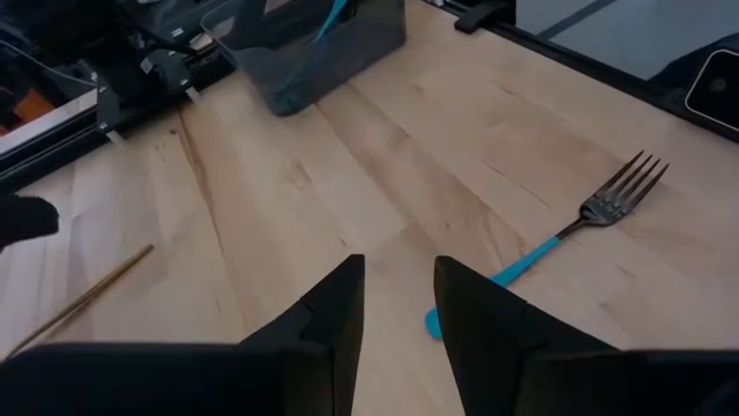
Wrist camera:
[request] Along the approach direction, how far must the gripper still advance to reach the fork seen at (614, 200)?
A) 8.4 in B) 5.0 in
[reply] B
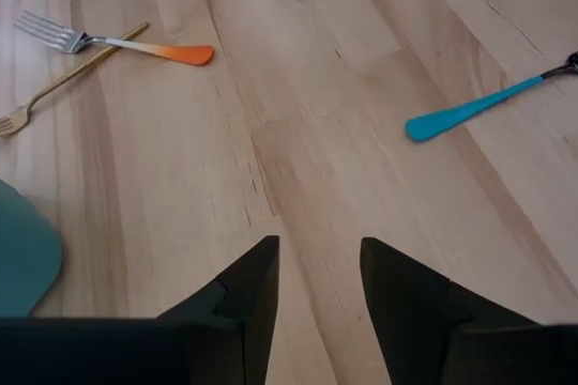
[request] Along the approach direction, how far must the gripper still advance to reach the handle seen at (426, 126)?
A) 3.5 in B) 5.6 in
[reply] B
